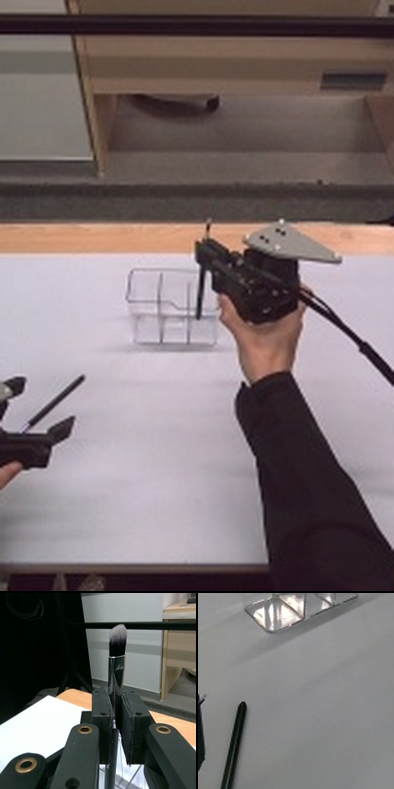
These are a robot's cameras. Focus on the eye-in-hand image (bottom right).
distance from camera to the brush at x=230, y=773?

It's about 0.192 metres away.

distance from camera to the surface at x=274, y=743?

It's about 0.212 metres away.

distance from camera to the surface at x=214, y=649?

It's about 0.277 metres away.

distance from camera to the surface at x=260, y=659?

It's about 0.268 metres away.

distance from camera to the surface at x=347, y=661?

It's about 0.269 metres away.

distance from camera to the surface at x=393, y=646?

It's about 0.284 metres away.

